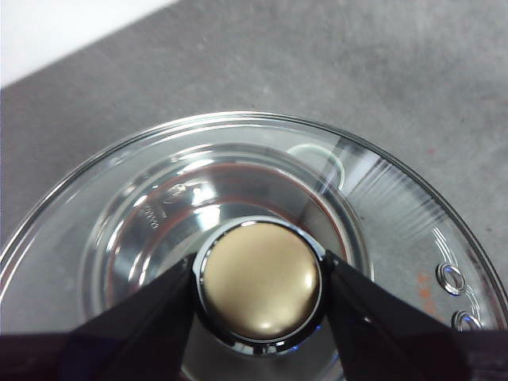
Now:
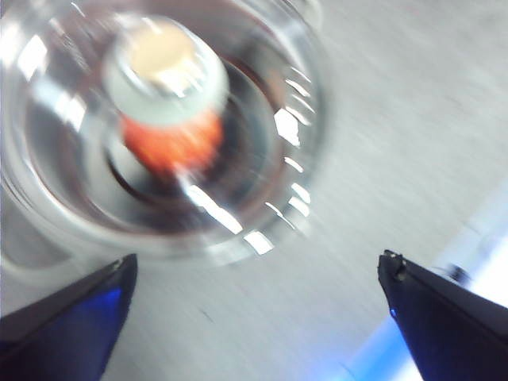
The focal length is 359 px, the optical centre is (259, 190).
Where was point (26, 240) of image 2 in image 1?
out of view
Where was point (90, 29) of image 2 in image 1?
[162, 196]
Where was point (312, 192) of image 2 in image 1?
hidden
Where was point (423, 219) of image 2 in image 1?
hidden
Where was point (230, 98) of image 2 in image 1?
hidden
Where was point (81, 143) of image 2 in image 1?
hidden
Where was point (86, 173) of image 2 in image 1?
hidden
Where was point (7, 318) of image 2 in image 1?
on the gripper
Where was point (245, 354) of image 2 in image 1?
out of view
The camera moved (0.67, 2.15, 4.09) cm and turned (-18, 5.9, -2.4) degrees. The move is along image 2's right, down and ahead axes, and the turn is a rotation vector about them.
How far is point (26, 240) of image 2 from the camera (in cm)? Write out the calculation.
In image 1: out of view, so can't triangulate
Estimated depth: about 35.6 cm
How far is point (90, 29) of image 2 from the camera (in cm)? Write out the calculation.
In image 1: (162, 196)
Lens distortion: small
Without the rotation = (162, 196) rotated by (18, -5.9, 2.4) degrees = (117, 73)
Disparity in y = 73 - 29 = 44 px
Pixels from centre = 73 - 190 = -117 px
Depth = (focal length * move down - pixels from centre * move ahead) / disparity = (359 * 2.15 - (-117) * 4.09) / 44 = (771.85 - (-478.53)) / 44 = 1250.38 / 44 = 28.4 cm
